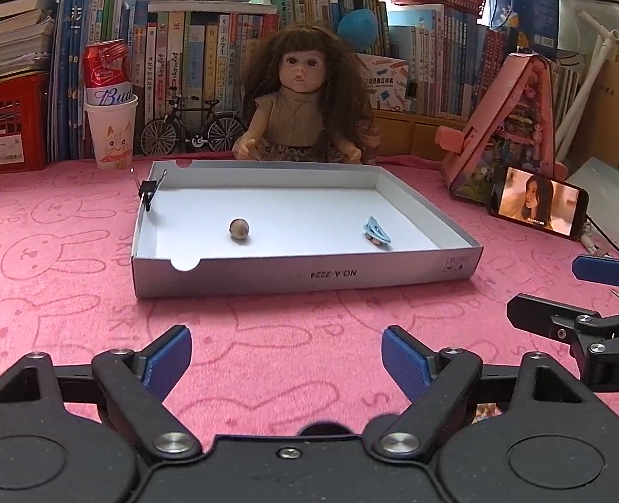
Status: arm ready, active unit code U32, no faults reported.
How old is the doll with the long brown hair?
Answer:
Can't tell from the photo.
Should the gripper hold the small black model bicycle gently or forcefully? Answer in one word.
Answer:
Gently
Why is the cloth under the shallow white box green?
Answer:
It isn't green; it's pink.
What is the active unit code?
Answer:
The active unit code is U32.
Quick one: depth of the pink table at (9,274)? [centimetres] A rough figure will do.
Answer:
approximately 24 cm
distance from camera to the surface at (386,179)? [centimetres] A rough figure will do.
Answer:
approximately 49 cm
